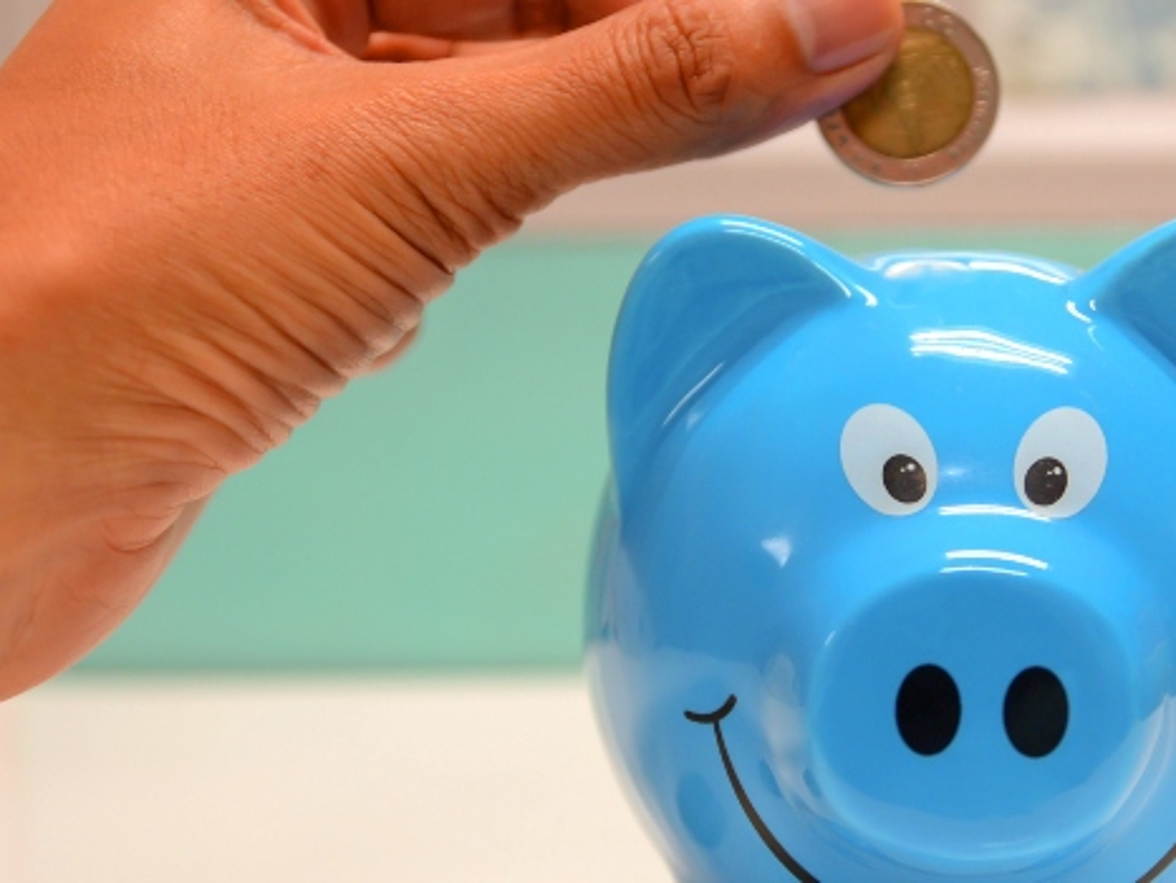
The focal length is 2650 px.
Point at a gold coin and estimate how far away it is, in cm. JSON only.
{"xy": [914, 99], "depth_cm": 38.5}
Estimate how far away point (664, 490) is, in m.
0.354
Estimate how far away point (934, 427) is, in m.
0.340
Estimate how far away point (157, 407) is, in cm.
35.9
